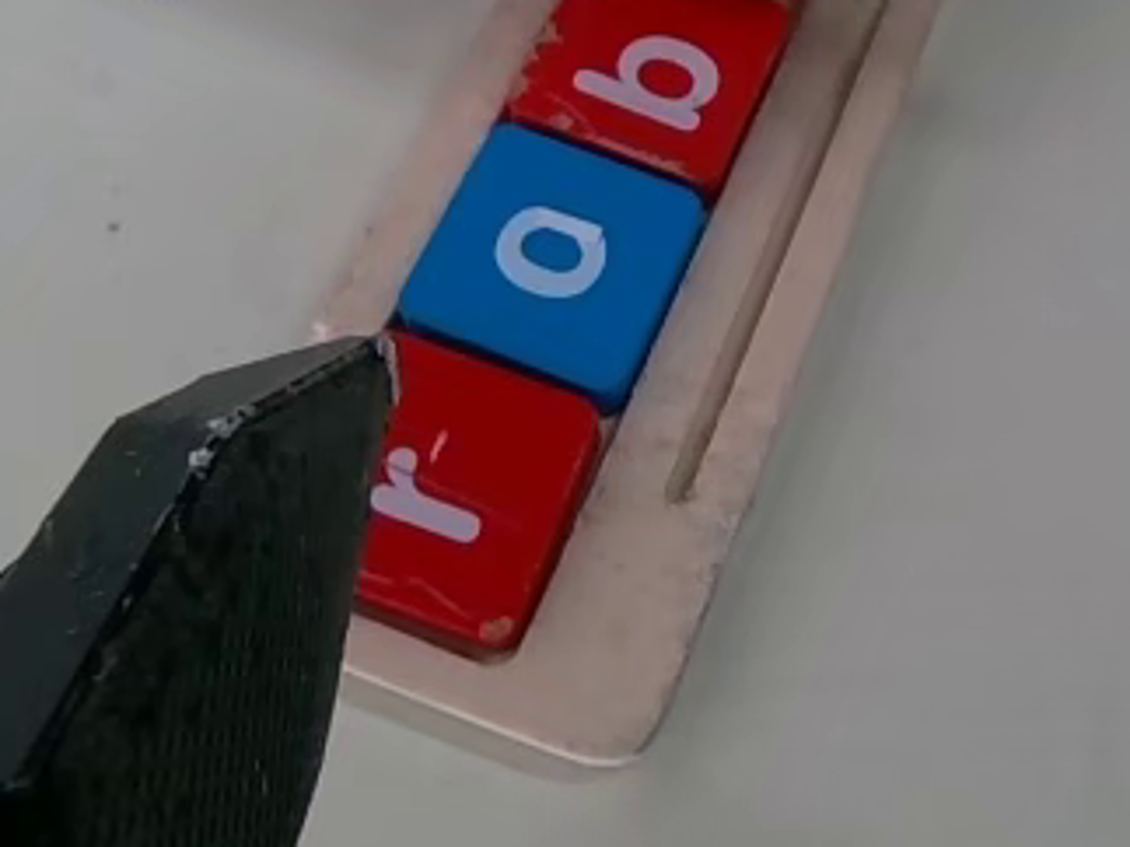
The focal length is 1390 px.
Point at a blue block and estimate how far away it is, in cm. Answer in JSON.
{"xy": [554, 257], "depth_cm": 18.0}
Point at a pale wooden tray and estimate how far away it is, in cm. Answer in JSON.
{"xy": [585, 687], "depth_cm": 16.1}
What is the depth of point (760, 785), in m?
0.161
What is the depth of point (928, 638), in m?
0.170
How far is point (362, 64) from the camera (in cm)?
20.5
